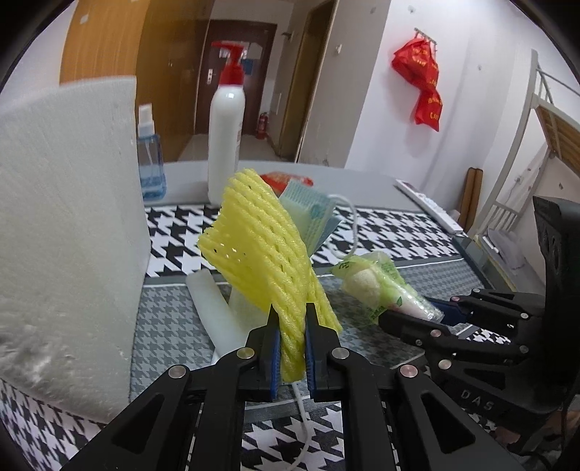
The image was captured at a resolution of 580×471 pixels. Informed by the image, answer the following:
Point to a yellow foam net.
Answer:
[261,247]

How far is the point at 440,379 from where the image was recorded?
8.1cm

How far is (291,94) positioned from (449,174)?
1891 millimetres

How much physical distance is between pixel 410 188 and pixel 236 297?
44.3 centimetres

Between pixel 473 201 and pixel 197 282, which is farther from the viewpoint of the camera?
pixel 473 201

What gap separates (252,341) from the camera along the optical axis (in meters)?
0.088

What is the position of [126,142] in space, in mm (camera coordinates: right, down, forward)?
(-112, -74, 107)

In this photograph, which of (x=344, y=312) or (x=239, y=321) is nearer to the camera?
(x=239, y=321)

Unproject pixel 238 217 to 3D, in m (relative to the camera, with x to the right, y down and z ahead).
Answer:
(-0.027, -0.018, 0.109)

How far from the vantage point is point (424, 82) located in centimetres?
84.4

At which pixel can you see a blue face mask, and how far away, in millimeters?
(312, 217), 132 millimeters

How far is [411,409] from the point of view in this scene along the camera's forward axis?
0.151ft

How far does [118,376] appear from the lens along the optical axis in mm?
86

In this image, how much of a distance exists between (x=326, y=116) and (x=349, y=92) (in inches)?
13.00

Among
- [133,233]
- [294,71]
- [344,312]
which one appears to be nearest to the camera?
[133,233]

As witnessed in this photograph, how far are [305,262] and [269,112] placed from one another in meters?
3.732

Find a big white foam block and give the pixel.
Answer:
(65,224)

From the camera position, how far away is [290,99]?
2.163 m

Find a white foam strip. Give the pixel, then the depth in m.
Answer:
(214,308), 0.147 m

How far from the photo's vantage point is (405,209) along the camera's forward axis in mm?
377

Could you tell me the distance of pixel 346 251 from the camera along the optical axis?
247mm
